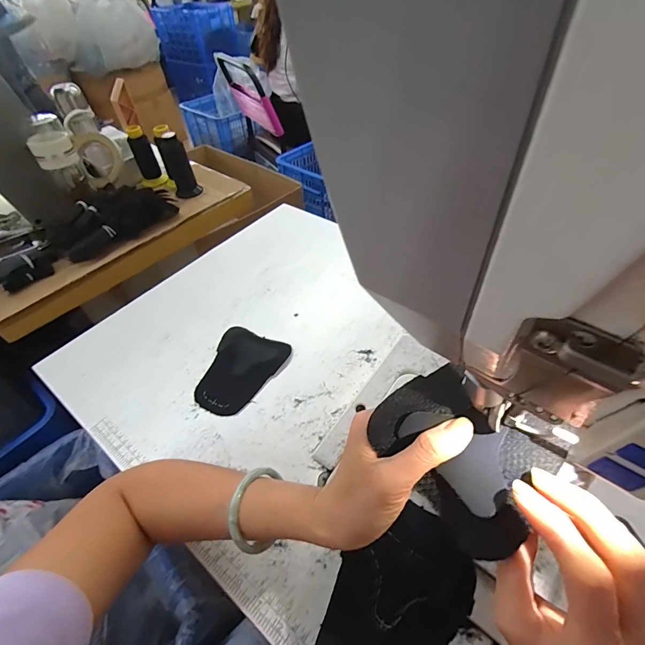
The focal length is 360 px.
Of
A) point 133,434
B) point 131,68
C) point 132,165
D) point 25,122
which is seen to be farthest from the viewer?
point 131,68

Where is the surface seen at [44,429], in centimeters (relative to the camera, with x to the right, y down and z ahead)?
(-50.1, 19.2, 64.3)

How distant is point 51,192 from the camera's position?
0.661 meters

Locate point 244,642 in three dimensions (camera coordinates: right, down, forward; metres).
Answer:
(-0.098, 0.399, 0.445)

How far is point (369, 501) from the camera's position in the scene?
212 mm

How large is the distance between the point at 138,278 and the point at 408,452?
2.163 feet

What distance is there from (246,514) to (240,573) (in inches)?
4.50

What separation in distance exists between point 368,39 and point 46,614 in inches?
29.25

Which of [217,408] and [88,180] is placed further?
[88,180]

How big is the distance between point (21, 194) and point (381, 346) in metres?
0.691

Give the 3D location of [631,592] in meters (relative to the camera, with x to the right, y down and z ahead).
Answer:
(0.136, 0.119, 0.156)

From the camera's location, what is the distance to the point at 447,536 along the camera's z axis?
29.6 cm

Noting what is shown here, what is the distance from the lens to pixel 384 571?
0.293 m

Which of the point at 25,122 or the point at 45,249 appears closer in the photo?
the point at 25,122

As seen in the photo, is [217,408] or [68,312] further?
[68,312]

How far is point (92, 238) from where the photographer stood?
638mm

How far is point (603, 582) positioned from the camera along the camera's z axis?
152mm

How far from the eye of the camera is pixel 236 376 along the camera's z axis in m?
0.473

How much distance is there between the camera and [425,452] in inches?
8.17

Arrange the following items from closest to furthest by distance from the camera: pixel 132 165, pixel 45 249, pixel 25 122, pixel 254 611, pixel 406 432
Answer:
pixel 406 432
pixel 254 611
pixel 25 122
pixel 45 249
pixel 132 165

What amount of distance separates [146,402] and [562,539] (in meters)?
0.448

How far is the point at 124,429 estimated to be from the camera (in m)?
0.436

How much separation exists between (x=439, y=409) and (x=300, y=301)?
367mm
